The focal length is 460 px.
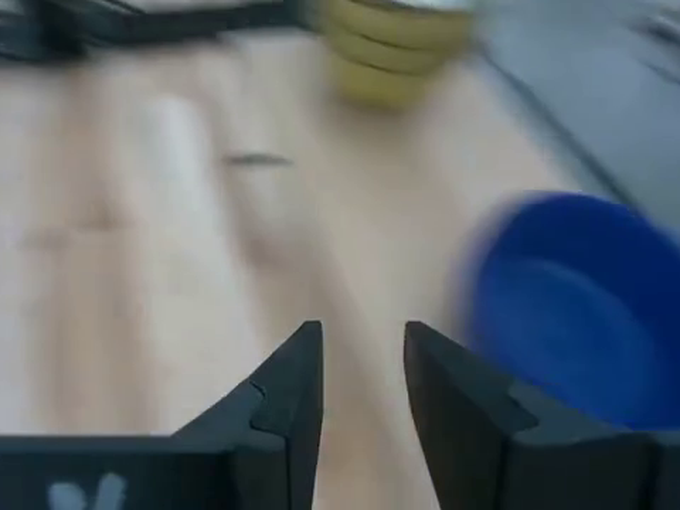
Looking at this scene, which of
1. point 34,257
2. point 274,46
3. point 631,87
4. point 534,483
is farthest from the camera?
point 631,87

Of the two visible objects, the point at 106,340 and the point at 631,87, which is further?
the point at 631,87

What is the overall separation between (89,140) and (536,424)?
0.54 m

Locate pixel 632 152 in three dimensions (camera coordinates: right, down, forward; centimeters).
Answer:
(115.6, -40.7, 186.2)

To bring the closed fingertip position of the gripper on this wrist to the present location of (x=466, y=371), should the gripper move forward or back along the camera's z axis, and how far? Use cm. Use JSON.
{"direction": "back", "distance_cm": 3.1}

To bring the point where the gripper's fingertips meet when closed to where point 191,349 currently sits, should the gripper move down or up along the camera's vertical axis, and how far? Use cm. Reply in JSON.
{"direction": "down", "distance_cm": 6.0}

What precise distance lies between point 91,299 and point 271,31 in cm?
47.0

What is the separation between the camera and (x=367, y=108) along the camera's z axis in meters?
0.36

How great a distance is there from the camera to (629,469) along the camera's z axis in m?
0.04

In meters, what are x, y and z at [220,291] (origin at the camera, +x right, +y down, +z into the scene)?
(-0.109, 0.033, 0.413)

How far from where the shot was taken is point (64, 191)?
1.464ft

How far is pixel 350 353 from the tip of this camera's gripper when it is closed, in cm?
29.8

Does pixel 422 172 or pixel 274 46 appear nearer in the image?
pixel 422 172

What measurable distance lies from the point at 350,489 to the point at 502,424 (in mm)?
314

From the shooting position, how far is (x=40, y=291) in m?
0.38

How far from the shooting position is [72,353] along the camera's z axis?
0.36 m

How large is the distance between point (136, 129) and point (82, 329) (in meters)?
0.25

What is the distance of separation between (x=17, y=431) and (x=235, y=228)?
9.58 inches

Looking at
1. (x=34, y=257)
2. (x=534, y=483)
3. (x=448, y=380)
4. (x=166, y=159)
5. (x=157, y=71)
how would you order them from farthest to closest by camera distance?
(x=157, y=71), (x=166, y=159), (x=34, y=257), (x=448, y=380), (x=534, y=483)

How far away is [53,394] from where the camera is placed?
339 millimetres

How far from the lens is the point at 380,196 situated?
0.35 m

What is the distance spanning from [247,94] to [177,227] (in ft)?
0.73

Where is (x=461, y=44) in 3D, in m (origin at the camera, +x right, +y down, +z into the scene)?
(0.079, -0.138, 0.304)

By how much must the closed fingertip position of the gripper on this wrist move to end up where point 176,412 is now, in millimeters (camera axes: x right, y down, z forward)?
(-132, 103, 238)

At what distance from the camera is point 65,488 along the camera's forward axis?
0.117 feet

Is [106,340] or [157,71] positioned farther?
[157,71]

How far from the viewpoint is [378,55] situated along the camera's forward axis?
0.927 ft
